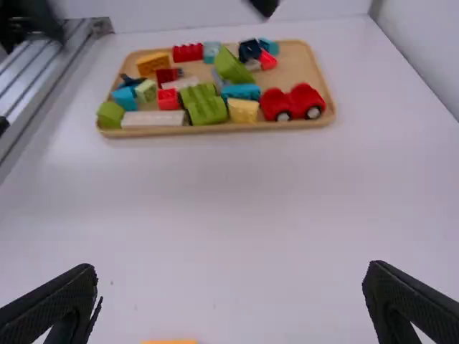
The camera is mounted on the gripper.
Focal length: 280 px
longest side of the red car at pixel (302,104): 94 mm
